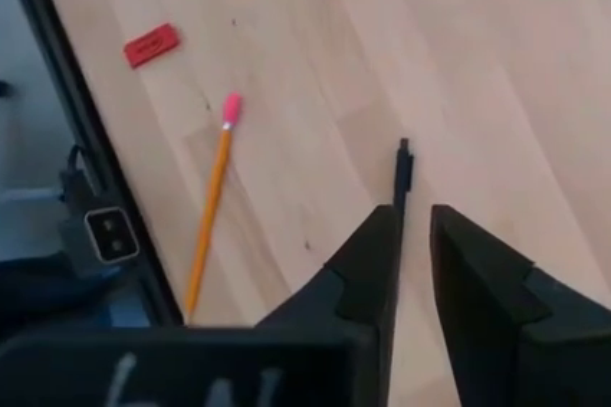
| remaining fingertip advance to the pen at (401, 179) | 0.251m. |
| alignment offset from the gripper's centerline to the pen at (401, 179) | Right by 0.013m, down by 0.102m. |
